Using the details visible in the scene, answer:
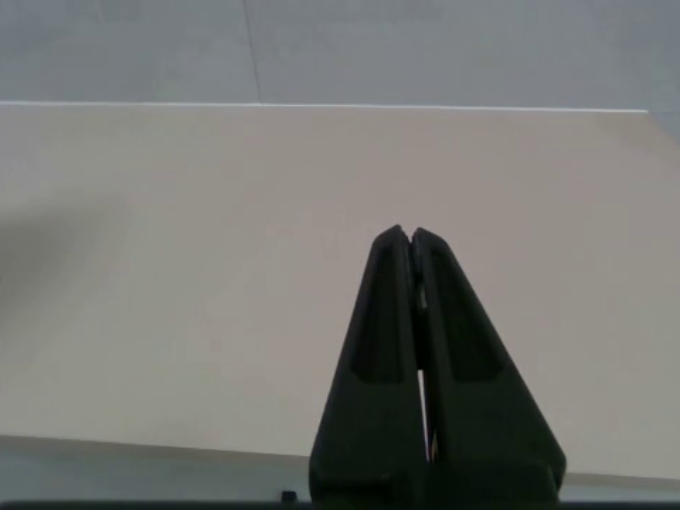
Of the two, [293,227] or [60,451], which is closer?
[60,451]

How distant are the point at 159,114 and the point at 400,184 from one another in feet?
1.172

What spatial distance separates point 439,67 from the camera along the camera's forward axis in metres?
0.671

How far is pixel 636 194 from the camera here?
17.84 inches

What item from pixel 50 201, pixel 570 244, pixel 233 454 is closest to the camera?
pixel 233 454

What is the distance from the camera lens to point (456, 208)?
0.452 m

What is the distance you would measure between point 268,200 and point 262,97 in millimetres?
340

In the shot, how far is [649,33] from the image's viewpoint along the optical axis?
1.928ft

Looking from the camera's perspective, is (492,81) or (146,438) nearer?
(146,438)

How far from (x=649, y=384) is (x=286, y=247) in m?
0.309

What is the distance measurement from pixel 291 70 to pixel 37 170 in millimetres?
367

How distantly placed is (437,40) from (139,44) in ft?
1.508

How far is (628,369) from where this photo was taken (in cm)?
31.8

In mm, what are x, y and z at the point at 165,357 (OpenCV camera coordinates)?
(-129, 76, 354)

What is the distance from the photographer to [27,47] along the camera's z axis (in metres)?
0.783

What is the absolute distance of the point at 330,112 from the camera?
2.034ft

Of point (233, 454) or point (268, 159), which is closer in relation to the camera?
point (233, 454)

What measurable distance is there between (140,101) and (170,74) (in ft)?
0.255

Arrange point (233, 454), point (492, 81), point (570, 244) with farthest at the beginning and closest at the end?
point (492, 81), point (570, 244), point (233, 454)

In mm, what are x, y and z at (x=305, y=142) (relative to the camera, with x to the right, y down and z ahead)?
(-41, -135, 560)

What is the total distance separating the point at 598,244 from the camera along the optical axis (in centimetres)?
40.6

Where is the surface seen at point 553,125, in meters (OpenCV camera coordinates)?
(0.272, -0.166, 0.569)

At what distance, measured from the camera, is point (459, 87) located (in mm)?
675
